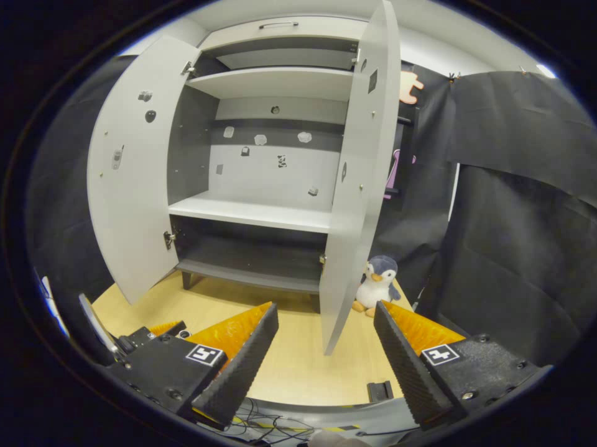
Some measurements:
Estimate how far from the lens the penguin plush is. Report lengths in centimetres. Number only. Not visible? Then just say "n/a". 54.5
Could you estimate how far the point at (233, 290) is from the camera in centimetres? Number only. 64.5
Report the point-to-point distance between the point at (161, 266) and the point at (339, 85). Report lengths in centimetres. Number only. 76.5
